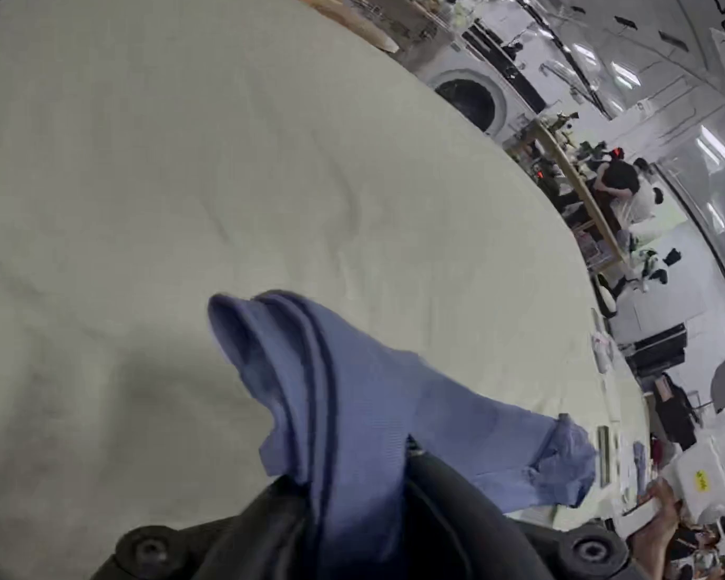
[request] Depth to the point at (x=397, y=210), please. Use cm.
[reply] 36.3
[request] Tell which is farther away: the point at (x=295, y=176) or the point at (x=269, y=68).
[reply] point at (x=269, y=68)
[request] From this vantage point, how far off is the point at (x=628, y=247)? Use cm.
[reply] 299.8
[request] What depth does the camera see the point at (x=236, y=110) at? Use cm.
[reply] 26.3
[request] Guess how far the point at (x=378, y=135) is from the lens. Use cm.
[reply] 42.1
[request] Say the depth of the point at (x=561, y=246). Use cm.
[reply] 90.7
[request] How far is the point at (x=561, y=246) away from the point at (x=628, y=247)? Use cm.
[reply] 360.3
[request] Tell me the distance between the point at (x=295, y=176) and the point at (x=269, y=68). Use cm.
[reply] 21.7
